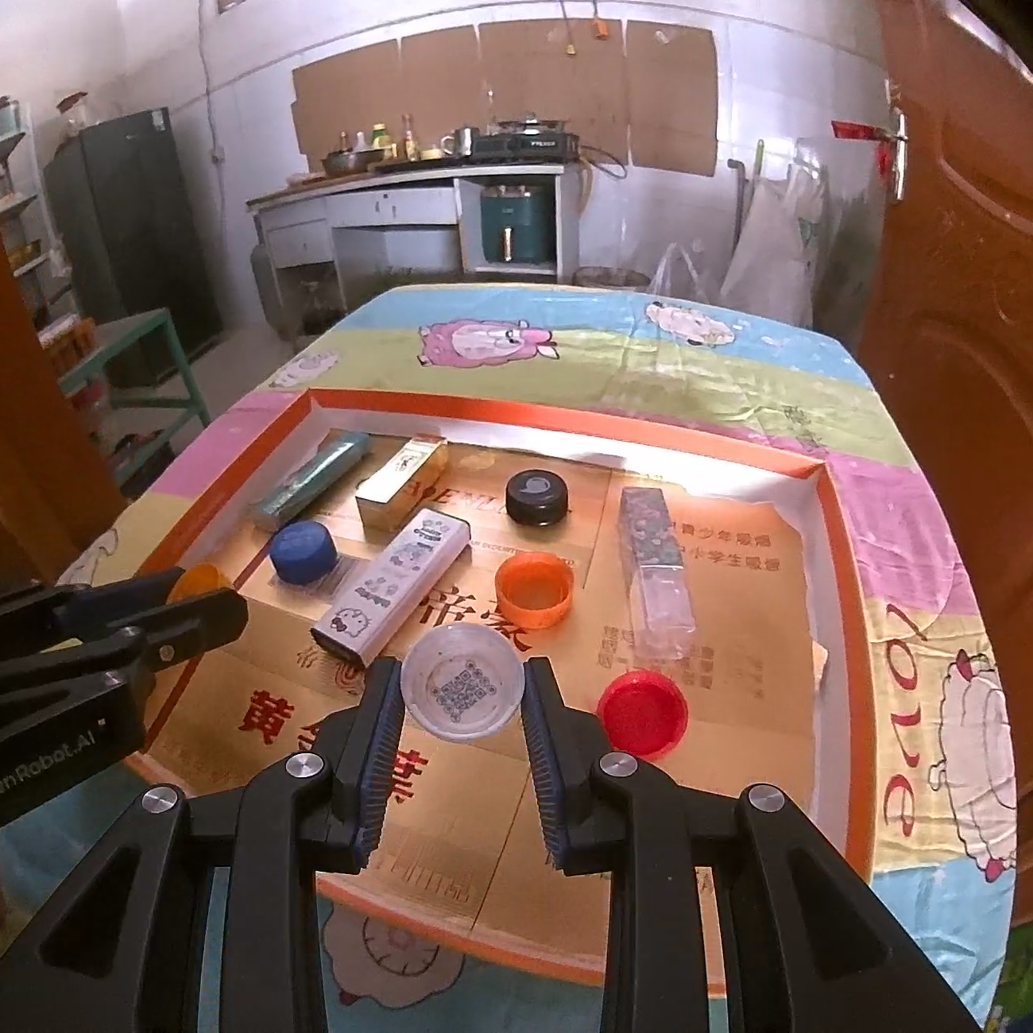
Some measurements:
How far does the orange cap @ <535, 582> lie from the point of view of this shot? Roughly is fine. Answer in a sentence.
The orange cap @ <535, 582> lies at roughly 190 millimetres from the camera.
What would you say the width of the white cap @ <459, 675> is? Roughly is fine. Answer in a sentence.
The span of the white cap @ <459, 675> from edge to edge is 30 millimetres.
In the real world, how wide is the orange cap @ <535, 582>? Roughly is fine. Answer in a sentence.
The width across the orange cap @ <535, 582> works out to 29 millimetres.
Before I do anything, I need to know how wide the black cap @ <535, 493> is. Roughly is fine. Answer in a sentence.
Side to side, the width of the black cap @ <535, 493> is about 29 millimetres.
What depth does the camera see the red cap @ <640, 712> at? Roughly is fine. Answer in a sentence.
From the viewpoint of this photo, the red cap @ <640, 712> is 149 millimetres away.
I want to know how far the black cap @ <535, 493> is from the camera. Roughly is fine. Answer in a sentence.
Judging by eye, the black cap @ <535, 493> is 225 millimetres from the camera.
